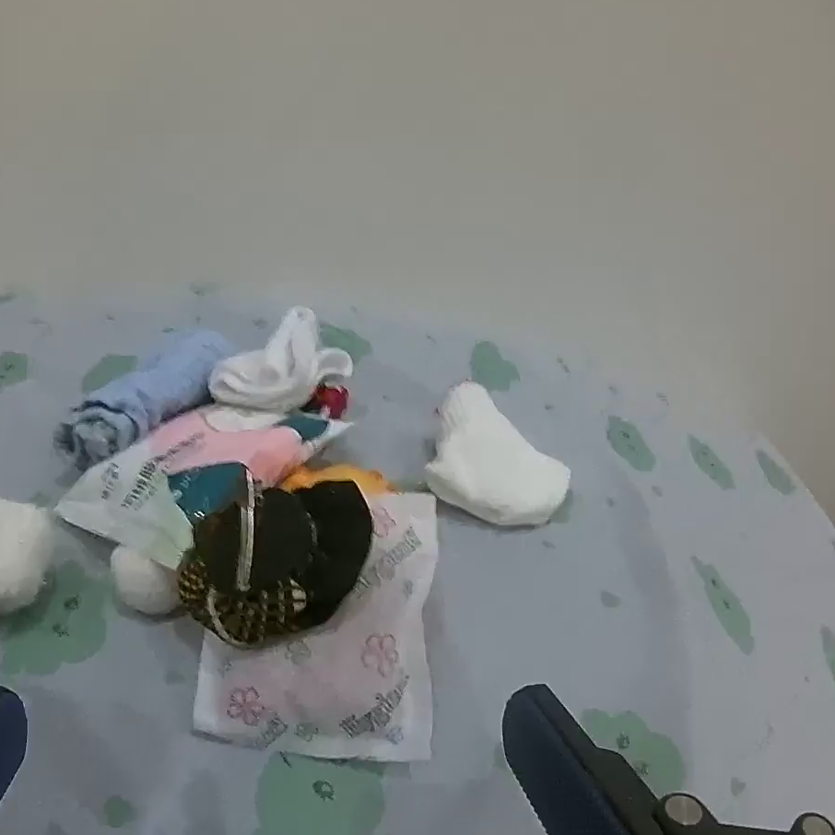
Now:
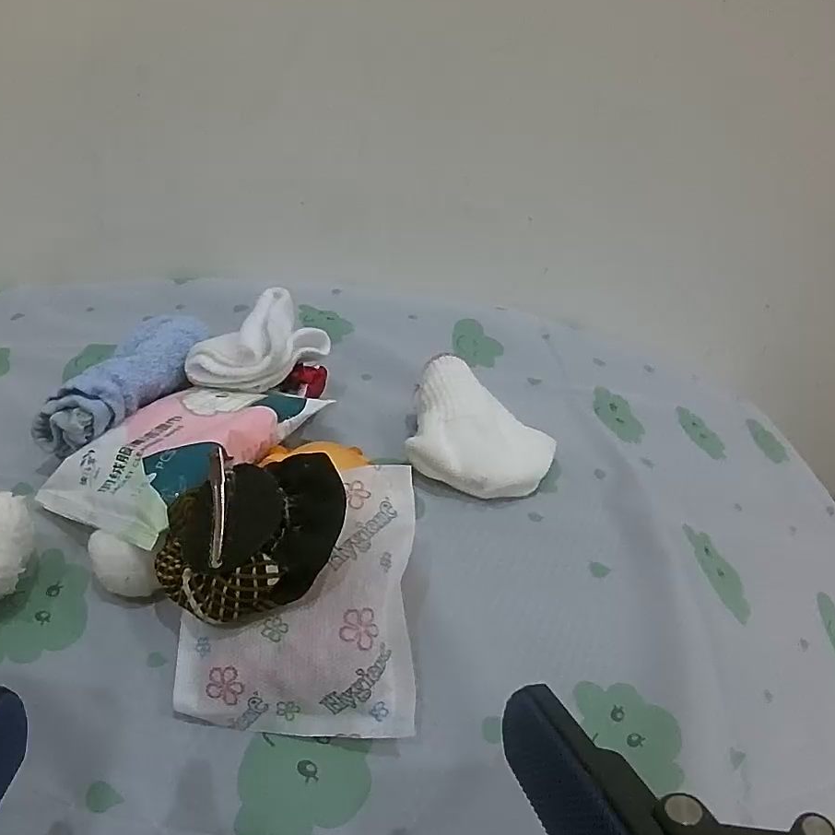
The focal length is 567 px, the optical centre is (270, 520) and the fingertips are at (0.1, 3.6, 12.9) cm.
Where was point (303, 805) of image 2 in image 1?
[319, 824]
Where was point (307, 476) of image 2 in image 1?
[335, 503]
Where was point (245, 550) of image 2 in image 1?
[272, 575]
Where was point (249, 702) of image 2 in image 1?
[269, 723]
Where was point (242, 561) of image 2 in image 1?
[269, 585]
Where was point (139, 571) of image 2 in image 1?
[160, 588]
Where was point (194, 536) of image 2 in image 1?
[219, 557]
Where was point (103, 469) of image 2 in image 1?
[126, 484]
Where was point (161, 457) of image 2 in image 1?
[186, 475]
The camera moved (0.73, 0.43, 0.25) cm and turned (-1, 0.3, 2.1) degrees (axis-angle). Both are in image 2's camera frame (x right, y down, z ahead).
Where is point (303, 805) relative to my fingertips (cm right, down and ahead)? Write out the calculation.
Match in image 1: (319, 824)
Lens distortion: too large to triangulate
Estimated depth ~ 15.6 cm
Right of the camera ~ 1.0 cm
Down from the camera ~ 8.6 cm
From the fingertips = (right, down, depth) - fingertips = (1.0, 8.6, 15.6) - (0.1, 3.6, 12.9) = (0.9, 5.0, 2.7) cm
Between the fingers? no
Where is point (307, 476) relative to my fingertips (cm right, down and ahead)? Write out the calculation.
Match in image 1: (335, 503)
Lens distortion: small
Without the rotation = (335, 503) rotated by (1, -0.3, -2.1) degrees = (331, 491)
Disparity in x = 331 - 307 = 24 px
Pixels from centre = 331 - 270 = 61 px
Depth = (focal length * move right - pixels from centre * move ahead) / disparity = (567 * 0.73 - 61 * 0.25) / 24 = (413.91 - 15.25) / 24 = 398.66 / 24 = 16.6 cm
Right of the camera = (x - centre x) * depth / focal length = (307 - 270) * 16.6 / 567 = 1.1 cm
Down from the camera = (y - centre y) * depth / focal length = (476 - 520) * 16.6 / 567 = -1.3 cm
From the fingertips = (right, down, depth) - fingertips = (1.1, -1.3, 16.6) - (0.1, 3.6, 12.9) = (1.0, -4.9, 3.7) cm
Between the fingers? no
